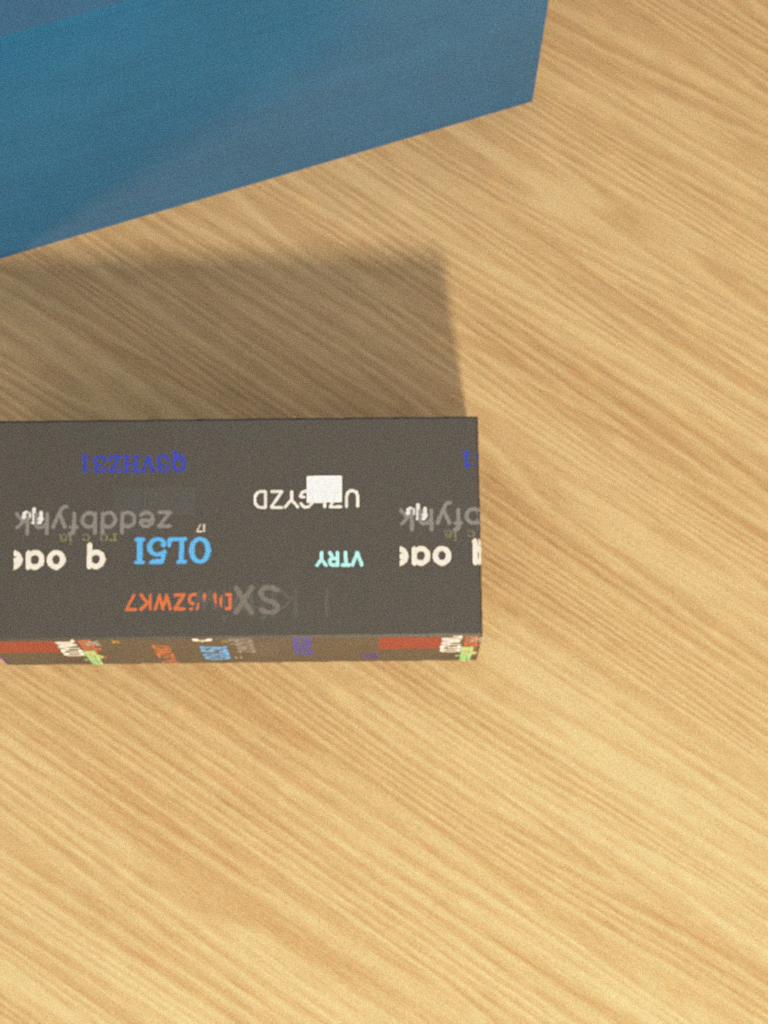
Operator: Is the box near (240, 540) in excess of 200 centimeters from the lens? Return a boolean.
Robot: false
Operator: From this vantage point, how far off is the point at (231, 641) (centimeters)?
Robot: 76.1 centimeters
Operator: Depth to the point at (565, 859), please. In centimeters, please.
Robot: 78.7 centimeters
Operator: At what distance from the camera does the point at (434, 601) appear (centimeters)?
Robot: 75.8 centimeters
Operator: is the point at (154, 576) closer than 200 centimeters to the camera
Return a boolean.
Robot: true
